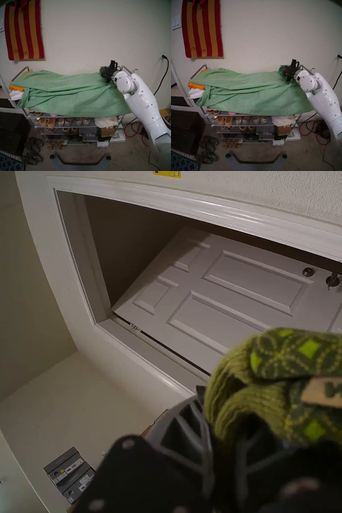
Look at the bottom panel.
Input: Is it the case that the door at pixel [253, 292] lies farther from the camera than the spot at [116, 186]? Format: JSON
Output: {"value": true}
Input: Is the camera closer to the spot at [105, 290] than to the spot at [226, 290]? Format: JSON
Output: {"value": false}
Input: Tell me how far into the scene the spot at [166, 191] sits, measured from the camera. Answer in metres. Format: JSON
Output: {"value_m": 0.60}
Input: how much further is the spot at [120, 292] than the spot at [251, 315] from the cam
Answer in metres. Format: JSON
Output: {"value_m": 0.45}
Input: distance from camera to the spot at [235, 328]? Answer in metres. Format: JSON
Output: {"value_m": 1.21}
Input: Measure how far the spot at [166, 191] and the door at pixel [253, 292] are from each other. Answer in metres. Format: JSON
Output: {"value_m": 0.81}
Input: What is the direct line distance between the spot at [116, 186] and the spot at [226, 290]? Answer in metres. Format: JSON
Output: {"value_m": 0.79}
